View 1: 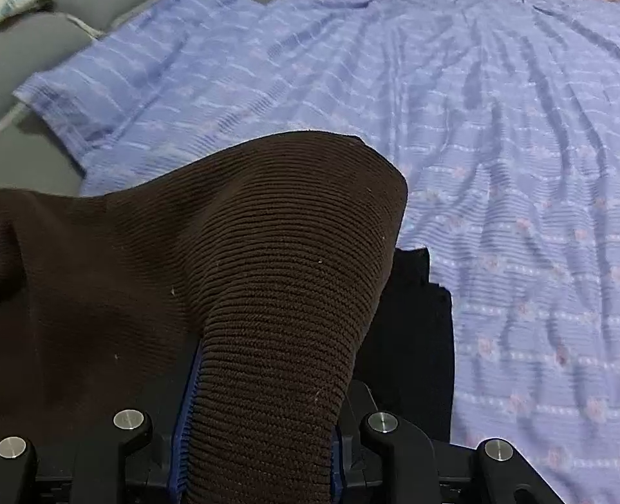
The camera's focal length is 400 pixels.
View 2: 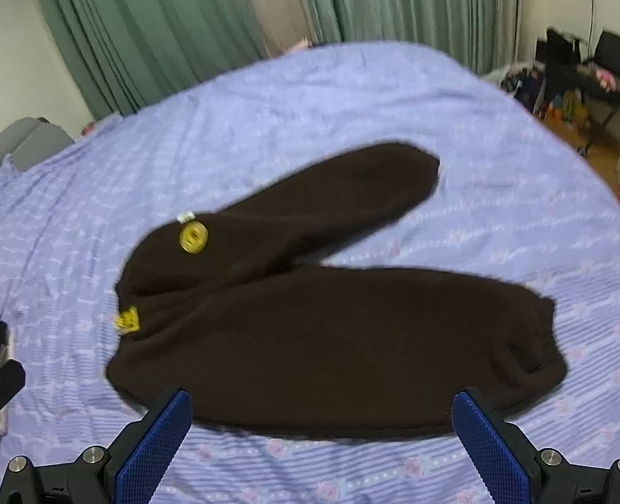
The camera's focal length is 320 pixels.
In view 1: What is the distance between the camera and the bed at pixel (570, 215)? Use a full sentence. Relative to the camera, the bed at pixel (570, 215) sits at a depth of 41.2 centimetres.
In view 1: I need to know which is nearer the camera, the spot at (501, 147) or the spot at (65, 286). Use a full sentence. Looking at the spot at (501, 147) and the spot at (65, 286), what sits nearer the lens is the spot at (65, 286).
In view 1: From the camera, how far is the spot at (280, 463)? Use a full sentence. The distance between the lens and the spot at (280, 463) is 7.2 centimetres.
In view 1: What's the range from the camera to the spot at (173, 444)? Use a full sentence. In camera coordinates, the spot at (173, 444) has a depth of 6.8 centimetres.
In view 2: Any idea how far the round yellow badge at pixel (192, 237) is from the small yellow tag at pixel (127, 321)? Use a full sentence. Between the round yellow badge at pixel (192, 237) and the small yellow tag at pixel (127, 321), the distance is 14.6 centimetres.
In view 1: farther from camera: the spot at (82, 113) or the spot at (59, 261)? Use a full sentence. Of the spot at (82, 113) and the spot at (59, 261), the more remote from the camera is the spot at (82, 113).
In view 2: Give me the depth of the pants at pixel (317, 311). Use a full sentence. The pants at pixel (317, 311) lie at roughly 32.5 centimetres from the camera.
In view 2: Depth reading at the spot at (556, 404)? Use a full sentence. The estimated depth of the spot at (556, 404) from the camera is 21.2 centimetres.
